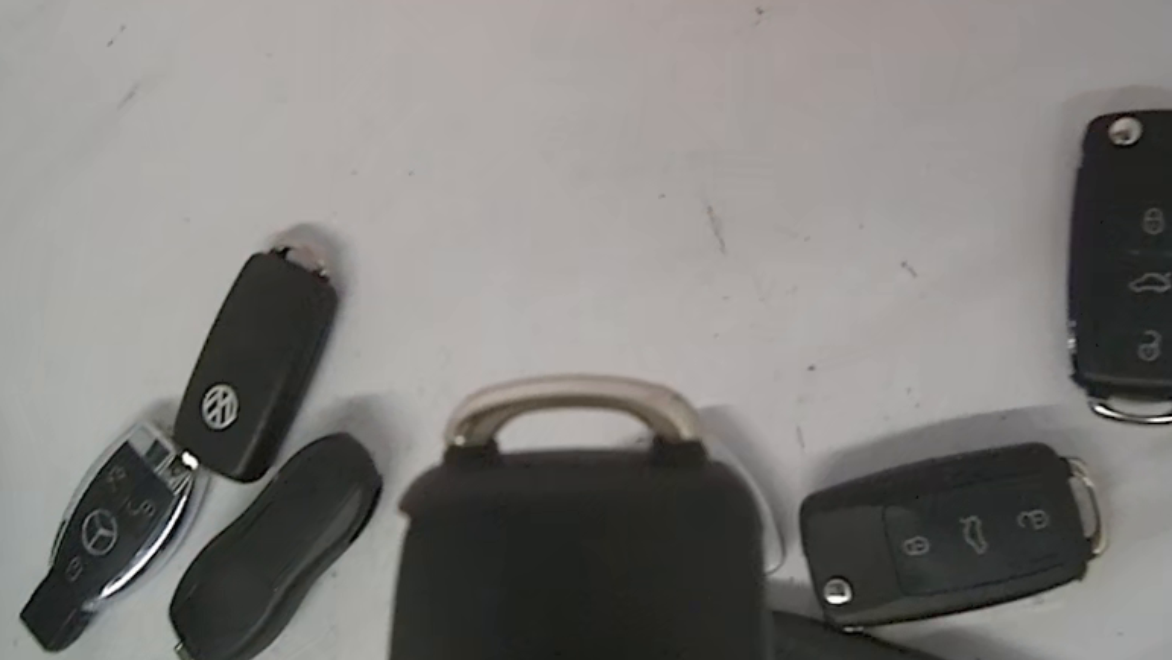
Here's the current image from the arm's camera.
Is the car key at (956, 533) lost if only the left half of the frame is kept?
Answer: Yes.
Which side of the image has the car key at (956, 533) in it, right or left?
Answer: Right.
